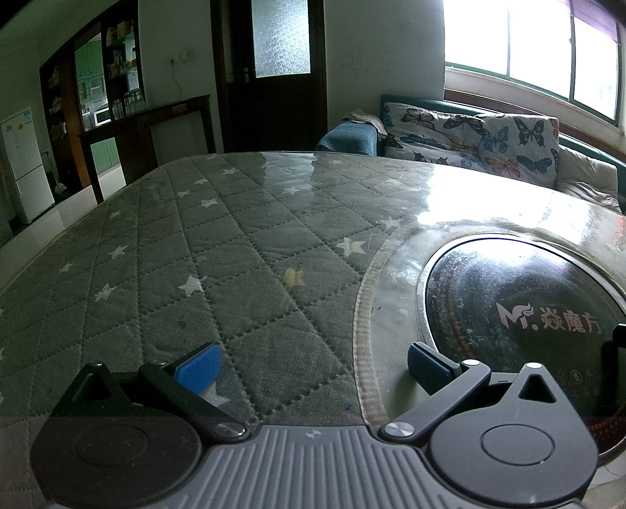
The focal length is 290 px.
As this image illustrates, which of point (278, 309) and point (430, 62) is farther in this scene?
point (430, 62)

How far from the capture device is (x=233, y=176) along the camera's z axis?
0.41 meters

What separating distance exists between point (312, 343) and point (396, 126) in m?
1.67

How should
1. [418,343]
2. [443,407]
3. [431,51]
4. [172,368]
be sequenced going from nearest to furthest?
[443,407]
[172,368]
[418,343]
[431,51]

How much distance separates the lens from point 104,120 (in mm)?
3050

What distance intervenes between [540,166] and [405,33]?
1.19m

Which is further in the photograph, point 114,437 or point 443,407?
point 443,407

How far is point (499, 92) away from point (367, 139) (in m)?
1.74

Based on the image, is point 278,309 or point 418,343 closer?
point 418,343

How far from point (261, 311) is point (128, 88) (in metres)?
3.52

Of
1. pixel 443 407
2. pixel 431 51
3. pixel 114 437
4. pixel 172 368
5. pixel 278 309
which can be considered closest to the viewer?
pixel 114 437

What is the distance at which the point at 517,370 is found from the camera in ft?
0.46

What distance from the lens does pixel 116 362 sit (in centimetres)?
14.9

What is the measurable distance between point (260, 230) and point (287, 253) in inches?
1.99

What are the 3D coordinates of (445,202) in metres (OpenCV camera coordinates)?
(0.155, -0.088, 0.319)

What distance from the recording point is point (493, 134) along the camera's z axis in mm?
1320

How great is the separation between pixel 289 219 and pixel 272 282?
99 mm

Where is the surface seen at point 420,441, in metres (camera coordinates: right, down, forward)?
(0.026, 0.042, 0.062)

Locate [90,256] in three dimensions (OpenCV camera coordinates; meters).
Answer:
(-0.252, -0.021, 0.252)

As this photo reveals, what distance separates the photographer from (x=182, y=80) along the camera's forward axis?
1.82 m

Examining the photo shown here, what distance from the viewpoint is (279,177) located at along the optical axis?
1.269 ft

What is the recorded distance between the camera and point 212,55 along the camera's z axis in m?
1.66

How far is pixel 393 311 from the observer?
188 mm
